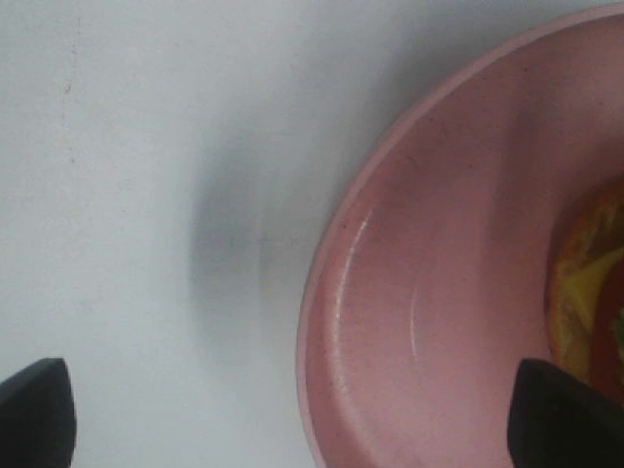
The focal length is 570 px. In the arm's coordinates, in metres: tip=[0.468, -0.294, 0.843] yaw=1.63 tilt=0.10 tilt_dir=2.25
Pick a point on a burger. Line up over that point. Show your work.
Burger: pixel (604, 316)
Spot straight below the gripper: (268, 271)
Offset right in the picture ≈ 0.092 m
Offset up in the picture ≈ 0.001 m
Picture right, in the arm's axes = (cos(yaw), sin(yaw)) = (cos(1.63), sin(1.63)) = (-0.059, 0.998)
Picture up, in the arm's axes = (-sin(yaw), cos(yaw)) = (-0.998, -0.059)
Move = offset right · picture right + offset up · picture up = 0.092 · (-0.059, 0.998) + 0.001 · (-0.998, -0.059) = (-0.006, 0.092) m
New position = tip + move = (0.468, -0.294) + (-0.006, 0.092) = (0.462, -0.202) m
Distance to move = √((-0.006)² + 0.092²) = 0.092 m
Already lined up (within 0.02 m)? 0.092 ≥ 0.02, so no
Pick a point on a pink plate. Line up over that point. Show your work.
Pink plate: pixel (423, 313)
Spot straight below the gripper: (268, 271)
Offset right in the picture ≈ 0.056 m
Offset up in the picture ≈ -0.016 m
Picture right, in the arm's axes = (cos(yaw), sin(yaw)) = (cos(1.63), sin(1.63)) = (-0.059, 0.998)
Picture up, in the arm's axes = (-sin(yaw), cos(yaw)) = (-0.998, -0.059)
Move = offset right · picture right + offset up · picture up = 0.056 · (-0.059, 0.998) + (-0.016) · (-0.998, -0.059) = (0.013, 0.057) m
New position = tip + move = (0.468, -0.294) + (0.013, 0.057) = (0.481, -0.237) m
Distance to move = √(0.013² + 0.057²) = 0.058 m
Already lined up (within 0.02 m)? 0.058 ≥ 0.02, so no
